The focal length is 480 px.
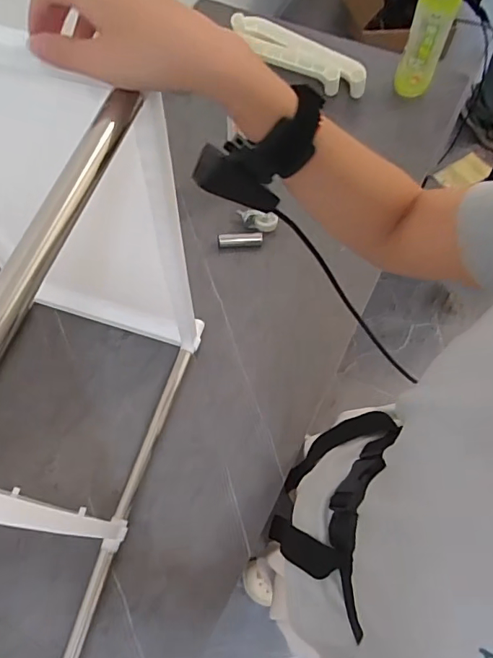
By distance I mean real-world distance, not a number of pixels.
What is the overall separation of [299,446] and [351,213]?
14.55 inches

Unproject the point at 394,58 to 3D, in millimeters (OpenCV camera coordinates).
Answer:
(294, -540, 1046)

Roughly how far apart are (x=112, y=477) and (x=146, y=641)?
20.8 centimetres

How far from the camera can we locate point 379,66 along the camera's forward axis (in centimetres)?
99.6

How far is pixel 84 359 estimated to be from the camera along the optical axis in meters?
0.709

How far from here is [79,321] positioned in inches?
29.33

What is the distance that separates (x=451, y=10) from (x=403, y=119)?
6.70 inches

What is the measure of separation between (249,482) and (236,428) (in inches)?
3.00

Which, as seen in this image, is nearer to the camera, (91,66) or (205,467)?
(91,66)

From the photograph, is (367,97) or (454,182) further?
(454,182)

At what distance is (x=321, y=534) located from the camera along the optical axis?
42.8cm

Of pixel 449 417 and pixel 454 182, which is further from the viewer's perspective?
pixel 454 182

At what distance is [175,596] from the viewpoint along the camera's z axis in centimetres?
56.9

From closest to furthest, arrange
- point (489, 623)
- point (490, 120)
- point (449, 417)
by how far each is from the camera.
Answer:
point (489, 623) < point (449, 417) < point (490, 120)

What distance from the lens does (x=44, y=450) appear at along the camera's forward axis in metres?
0.643

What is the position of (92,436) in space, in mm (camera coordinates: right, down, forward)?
(-223, 157, 665)

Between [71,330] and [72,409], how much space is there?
0.424ft

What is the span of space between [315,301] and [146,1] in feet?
1.715

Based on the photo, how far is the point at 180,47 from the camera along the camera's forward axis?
30.7 cm

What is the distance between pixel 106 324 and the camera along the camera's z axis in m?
0.743

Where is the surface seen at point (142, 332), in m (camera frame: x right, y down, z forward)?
(-0.162, 0.007, 0.735)

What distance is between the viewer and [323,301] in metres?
0.773

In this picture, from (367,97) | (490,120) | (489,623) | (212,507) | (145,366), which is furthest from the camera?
(490,120)
